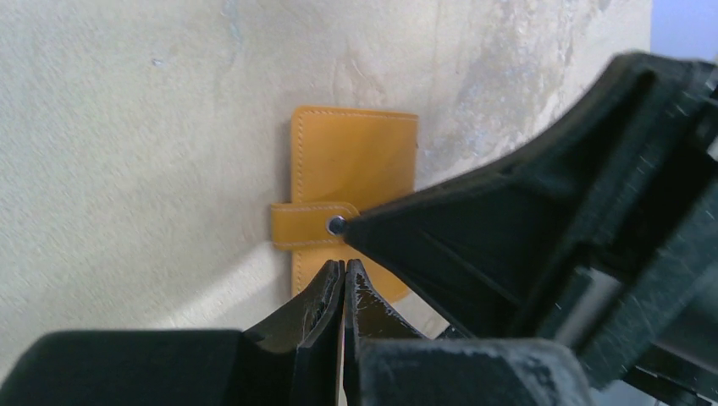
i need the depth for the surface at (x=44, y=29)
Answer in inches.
4.6 in
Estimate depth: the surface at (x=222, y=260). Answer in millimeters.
164 mm
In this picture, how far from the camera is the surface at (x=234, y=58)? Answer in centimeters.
15.0 cm
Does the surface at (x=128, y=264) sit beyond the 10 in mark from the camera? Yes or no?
no
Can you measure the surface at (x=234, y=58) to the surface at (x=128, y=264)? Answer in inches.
3.7 in
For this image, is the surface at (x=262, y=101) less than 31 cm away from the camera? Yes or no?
yes
